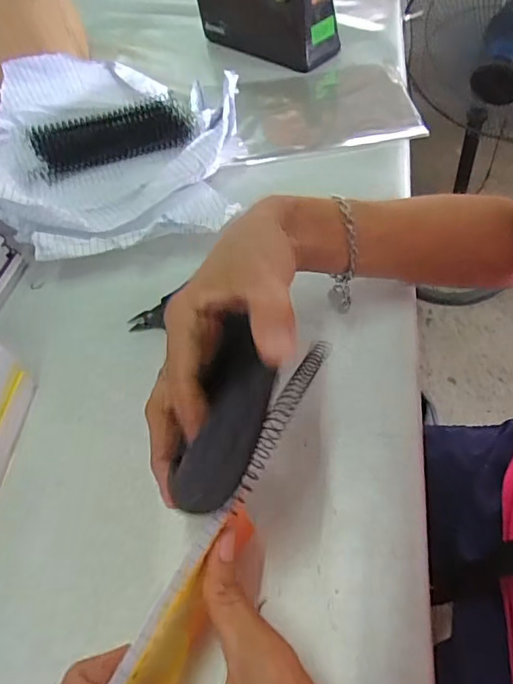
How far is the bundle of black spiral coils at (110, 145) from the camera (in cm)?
58.1
